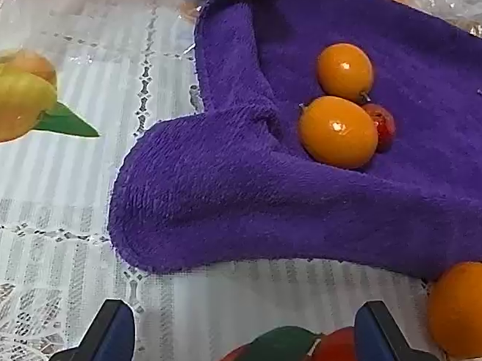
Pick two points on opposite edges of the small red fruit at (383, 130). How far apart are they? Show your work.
True size ≈ 2.3 cm
Opposite edges: (375, 103), (389, 146)
Apparent size = sqrt((389 - 375)^2 + (146 - 103)^2) = 45 px
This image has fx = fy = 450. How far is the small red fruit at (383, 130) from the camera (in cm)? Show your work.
Depth = focal length * true size / apparent size = 450 * 2.3 / 45 = 23.0 cm
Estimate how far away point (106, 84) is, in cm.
20.5
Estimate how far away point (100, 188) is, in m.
0.166
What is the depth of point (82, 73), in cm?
20.6
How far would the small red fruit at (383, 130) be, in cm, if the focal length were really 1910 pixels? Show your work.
Depth = focal length * true size / apparent size = 1910 * 2.3 / 45 = 97.6 cm
